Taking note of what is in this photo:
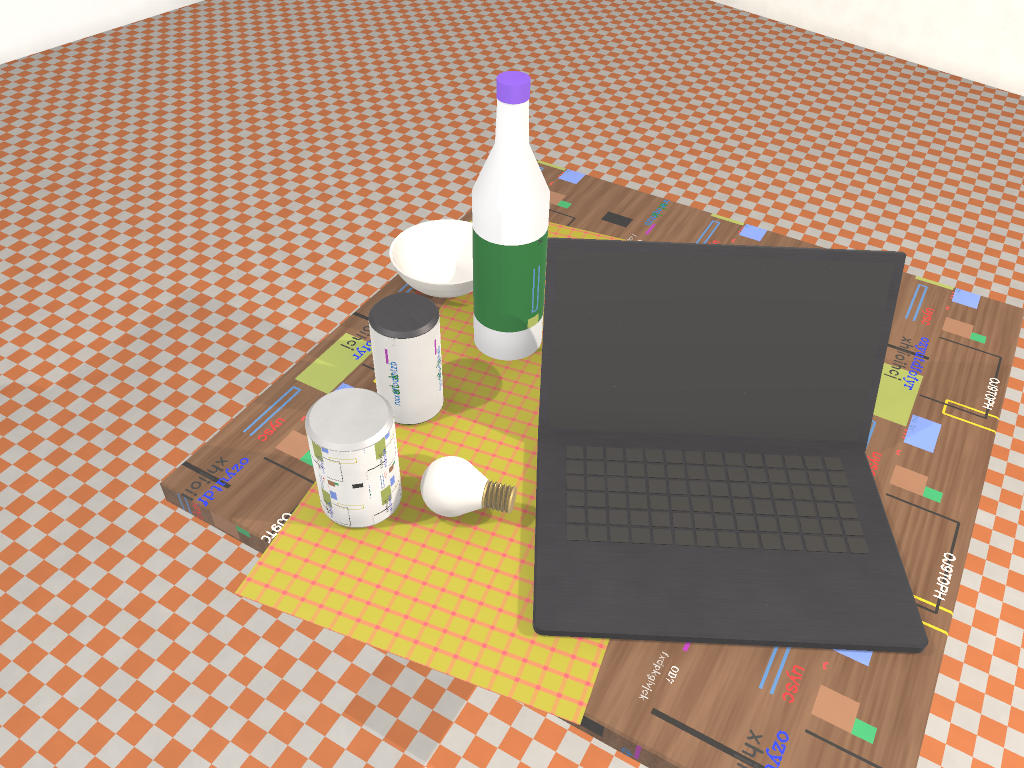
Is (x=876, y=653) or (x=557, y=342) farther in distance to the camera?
(x=557, y=342)

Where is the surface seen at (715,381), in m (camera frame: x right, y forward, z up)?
(0.192, 0.828, 0.002)

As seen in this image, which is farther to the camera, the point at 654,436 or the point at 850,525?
the point at 654,436

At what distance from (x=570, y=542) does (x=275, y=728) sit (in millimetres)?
750

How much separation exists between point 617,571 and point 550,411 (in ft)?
0.57

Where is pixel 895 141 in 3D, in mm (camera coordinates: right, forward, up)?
(1144, 2614, 723)

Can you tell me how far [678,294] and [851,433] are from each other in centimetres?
22.3

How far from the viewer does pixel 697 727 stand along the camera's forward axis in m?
0.66

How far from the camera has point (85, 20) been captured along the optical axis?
3.01 m

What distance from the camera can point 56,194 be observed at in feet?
7.58

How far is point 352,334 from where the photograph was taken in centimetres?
97.9

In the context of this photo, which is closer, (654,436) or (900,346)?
(654,436)

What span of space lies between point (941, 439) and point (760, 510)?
0.761 feet

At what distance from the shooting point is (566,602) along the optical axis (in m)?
0.72

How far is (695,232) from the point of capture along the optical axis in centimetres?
114.0

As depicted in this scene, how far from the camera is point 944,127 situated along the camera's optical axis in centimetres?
268.4

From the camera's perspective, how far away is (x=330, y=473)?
735mm
